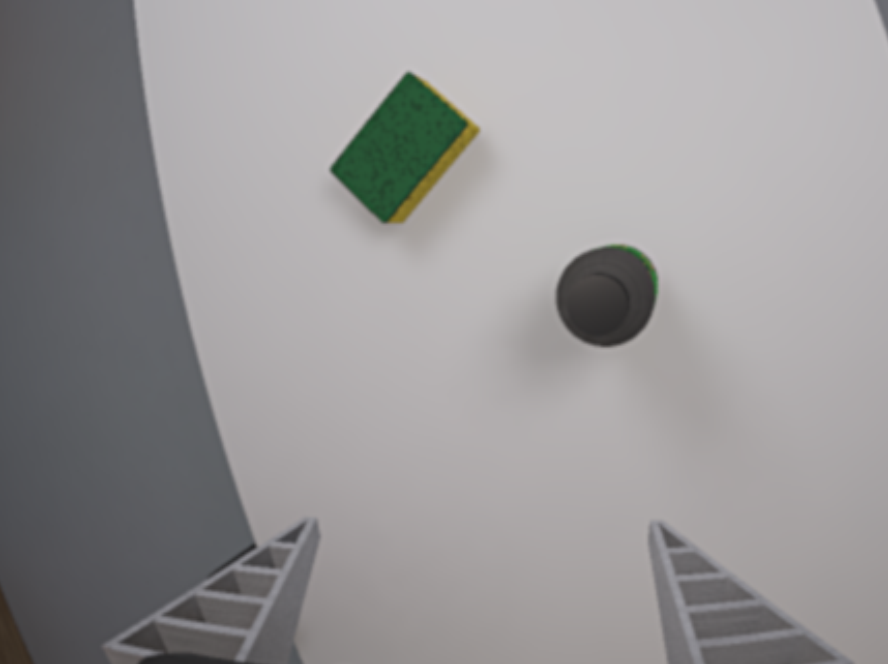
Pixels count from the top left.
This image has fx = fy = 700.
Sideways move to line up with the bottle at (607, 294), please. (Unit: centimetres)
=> right by 5.1
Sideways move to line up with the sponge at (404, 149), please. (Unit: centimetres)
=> left by 6.8
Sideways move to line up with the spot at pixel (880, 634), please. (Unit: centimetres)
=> right by 28.0
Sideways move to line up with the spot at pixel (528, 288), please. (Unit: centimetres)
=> right by 1.4
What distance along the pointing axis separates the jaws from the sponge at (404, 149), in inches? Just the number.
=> 12.8
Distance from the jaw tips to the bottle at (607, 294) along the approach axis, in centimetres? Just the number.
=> 18.7
